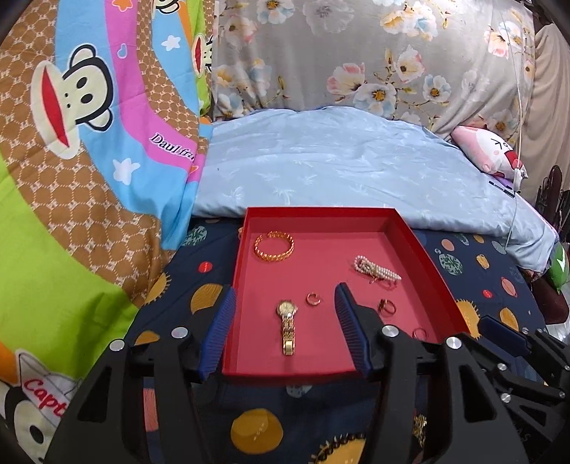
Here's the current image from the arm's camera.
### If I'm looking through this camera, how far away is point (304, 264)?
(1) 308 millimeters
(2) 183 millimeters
1

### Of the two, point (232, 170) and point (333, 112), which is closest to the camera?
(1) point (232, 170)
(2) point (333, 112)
1

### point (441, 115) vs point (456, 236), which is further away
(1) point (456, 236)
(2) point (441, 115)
2

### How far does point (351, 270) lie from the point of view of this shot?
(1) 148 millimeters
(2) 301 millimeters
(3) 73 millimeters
2

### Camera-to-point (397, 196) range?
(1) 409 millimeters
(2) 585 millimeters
1

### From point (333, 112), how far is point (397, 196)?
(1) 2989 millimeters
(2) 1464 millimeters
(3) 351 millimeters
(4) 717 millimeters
4

